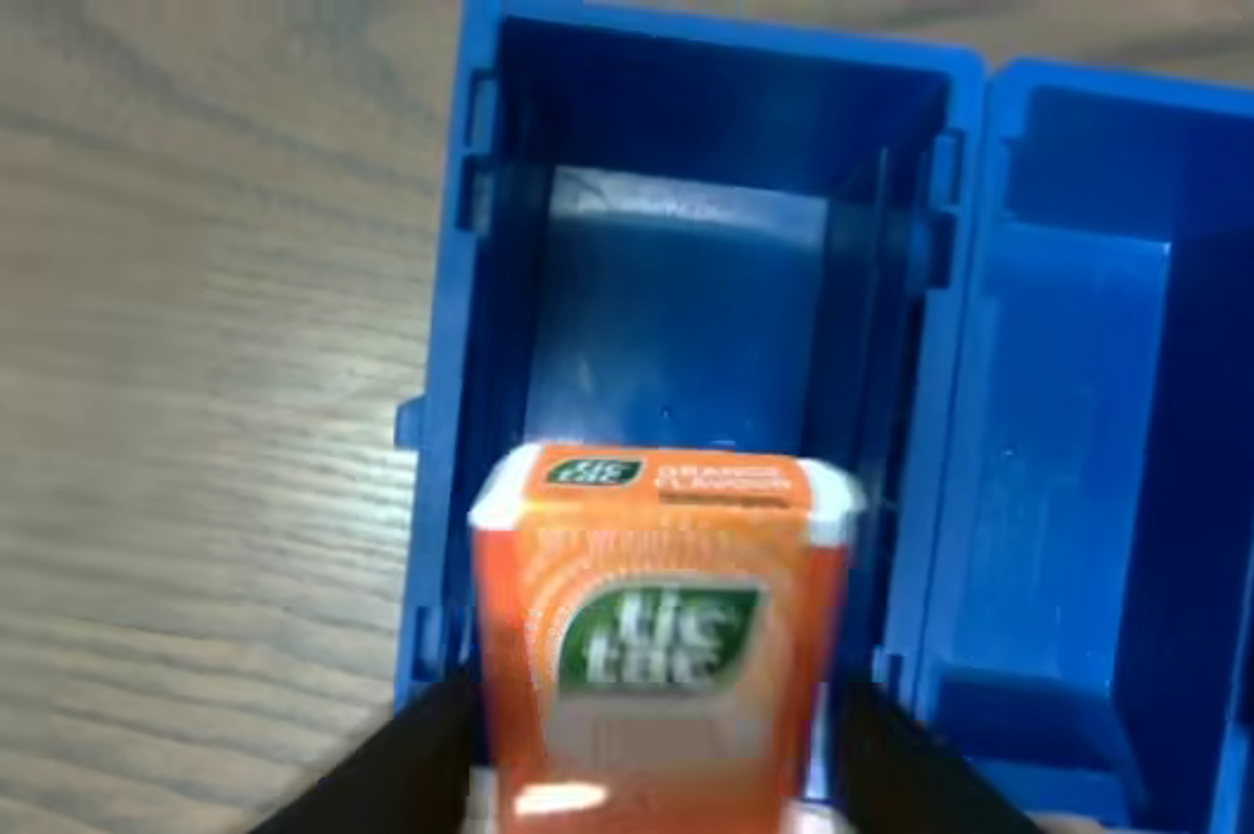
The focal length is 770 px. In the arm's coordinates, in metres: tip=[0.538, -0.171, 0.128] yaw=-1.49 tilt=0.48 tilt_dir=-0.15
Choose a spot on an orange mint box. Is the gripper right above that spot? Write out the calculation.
Orange mint box: at (664, 626)
Spot straight below the gripper: (644, 712)
Error right in the picture ≈ 0.000 m
Error up in the picture ≈ 0.016 m
Picture right, in the arm's axes = (cos(yaw), sin(yaw)) = (cos(-1.49), sin(-1.49)) = (0.081, -0.997)
Picture up, in the arm's axes = (-sin(yaw), cos(yaw)) = (0.997, 0.081)
Move = error right × picture right + error up × picture up = 0.000 × (0.081, -0.997) + 0.016 × (0.997, 0.081) = (0.016, 0.001) m
New position = tip + move = (0.538, -0.171) + (0.016, 0.001) = (0.554, -0.170) m
Distance to move = √(0.016² + 0.001²) = 0.016 m
Lined up (within 0.02 m)? 0.016 < 0.02, so yes
